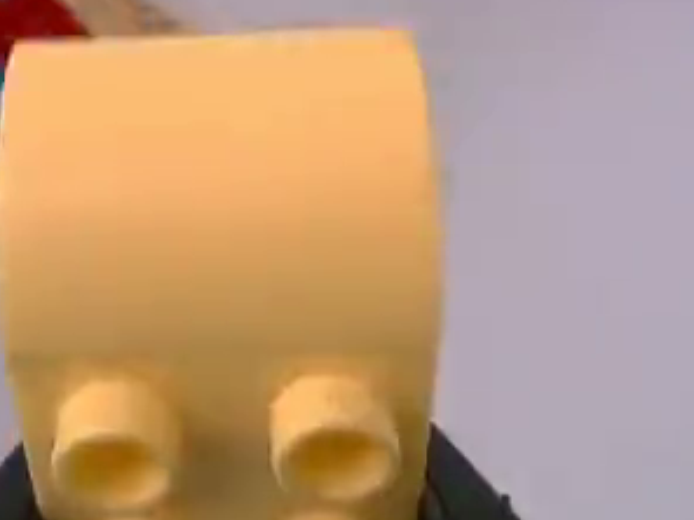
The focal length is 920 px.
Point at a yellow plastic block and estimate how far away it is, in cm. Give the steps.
Pixel: (216, 204)
Opposite edges: (3, 339), (436, 323)
Span in pixels = √((436 - 3)² + (339 - 323)²) = 433 px
Actual span ≈ 3.0 cm
Depth = focal length × actual span / span in pixels = 920 × 3.0 / 433 = 6.4 cm
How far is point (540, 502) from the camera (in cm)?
28.8
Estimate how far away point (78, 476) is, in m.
0.066
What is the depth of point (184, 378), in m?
0.065
